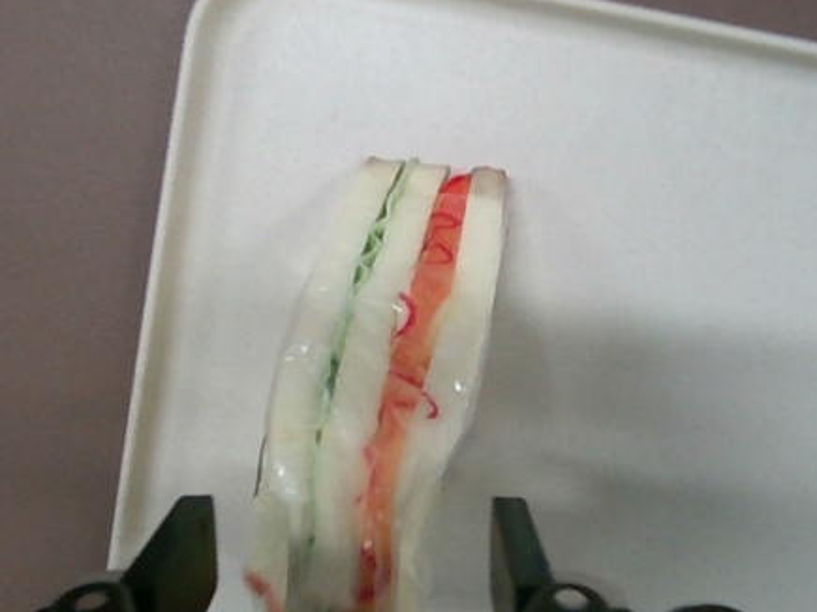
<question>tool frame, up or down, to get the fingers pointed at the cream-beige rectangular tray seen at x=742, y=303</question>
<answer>up</answer>
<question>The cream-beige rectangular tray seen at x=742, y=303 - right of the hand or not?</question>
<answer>yes</answer>
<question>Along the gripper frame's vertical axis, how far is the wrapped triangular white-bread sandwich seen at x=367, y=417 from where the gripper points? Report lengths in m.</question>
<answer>0.022 meters up</answer>
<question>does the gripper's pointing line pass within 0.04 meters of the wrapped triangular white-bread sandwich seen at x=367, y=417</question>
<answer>yes</answer>
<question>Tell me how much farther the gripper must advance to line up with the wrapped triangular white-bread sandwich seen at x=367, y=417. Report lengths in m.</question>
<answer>0.011 meters</answer>
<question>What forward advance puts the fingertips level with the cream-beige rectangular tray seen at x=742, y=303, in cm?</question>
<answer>8.0 centimeters</answer>
